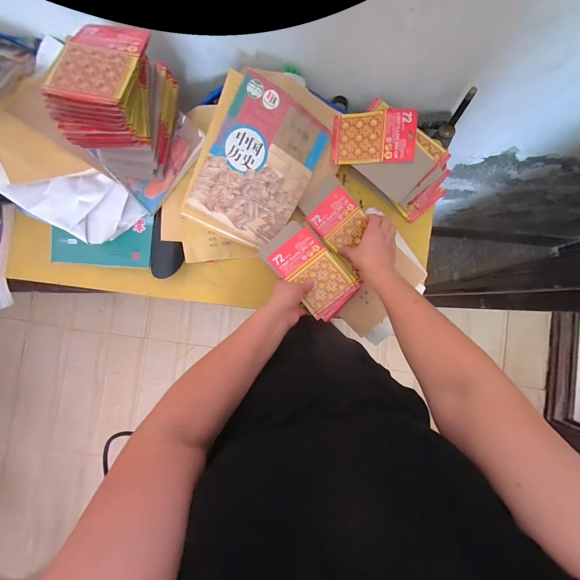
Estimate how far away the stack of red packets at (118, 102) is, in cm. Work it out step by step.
Opposite edges: (113, 25), (114, 176)
Actual size: about 24.4 cm
Apparent size = sqrt((114 - 113)^2 + (176 - 25)^2) = 151 px
Focal length: about 260 px
Distance from the camera = focal length * actual size / apparent size = 260 * 24.4 / 151 = 42.0 cm
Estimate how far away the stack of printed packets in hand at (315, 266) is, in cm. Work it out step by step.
Opposite edges: (276, 235), (345, 304)
Actual size: about 19.0 cm
Apparent size = sqrt((345 - 276)^2 + (304 - 235)^2) = 98 px
Distance from the camera = focal length * actual size / apparent size = 260 * 19.0 / 98 = 50.4 cm
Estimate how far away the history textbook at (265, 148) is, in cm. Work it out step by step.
Opposite edges: (285, 89), (214, 230)
Actual size: about 29.8 cm
Apparent size = sqrt((285 - 214)^2 + (230 - 89)^2) = 158 px
Distance from the camera = focal length * actual size / apparent size = 260 * 29.8 / 158 = 49.0 cm
